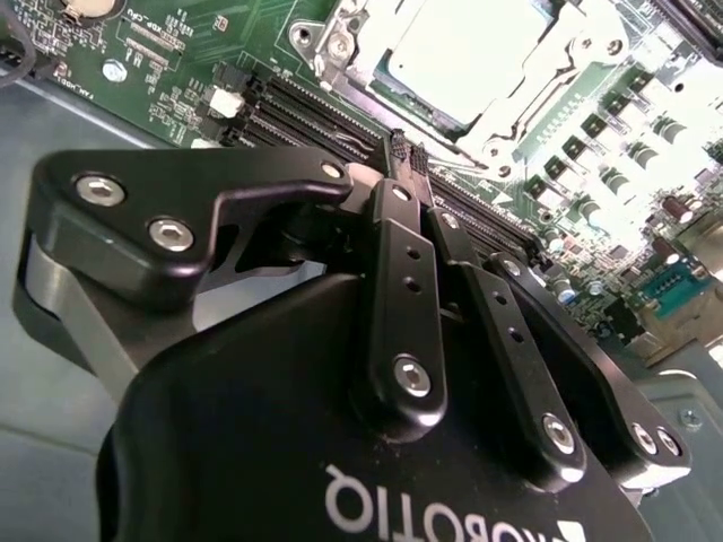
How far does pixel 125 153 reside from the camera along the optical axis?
3.38 inches

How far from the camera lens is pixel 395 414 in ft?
0.216

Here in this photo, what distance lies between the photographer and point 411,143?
0.175m

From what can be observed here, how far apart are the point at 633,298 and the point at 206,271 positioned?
0.223 m

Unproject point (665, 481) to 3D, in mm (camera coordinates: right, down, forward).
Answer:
(63, 43, 91)

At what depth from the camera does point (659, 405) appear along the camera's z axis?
0.183 meters

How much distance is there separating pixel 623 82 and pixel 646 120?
0.062 ft

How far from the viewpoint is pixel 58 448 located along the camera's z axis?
0.810ft

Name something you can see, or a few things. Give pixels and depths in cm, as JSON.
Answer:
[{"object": "glossy green circuit board", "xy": [171, 79], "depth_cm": 16.3}, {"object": "cpu", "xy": [463, 51], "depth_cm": 15.1}]

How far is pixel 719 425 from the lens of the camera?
6.86 inches

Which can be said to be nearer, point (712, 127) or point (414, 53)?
point (414, 53)

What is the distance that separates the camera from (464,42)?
0.149 metres

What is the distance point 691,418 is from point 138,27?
25.3cm

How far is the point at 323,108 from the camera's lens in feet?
0.549

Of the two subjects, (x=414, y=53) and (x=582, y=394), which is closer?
(x=582, y=394)

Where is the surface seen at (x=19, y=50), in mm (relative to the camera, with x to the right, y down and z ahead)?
(-115, -75, 151)

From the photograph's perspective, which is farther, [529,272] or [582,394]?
[529,272]

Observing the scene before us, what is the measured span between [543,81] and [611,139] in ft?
0.123
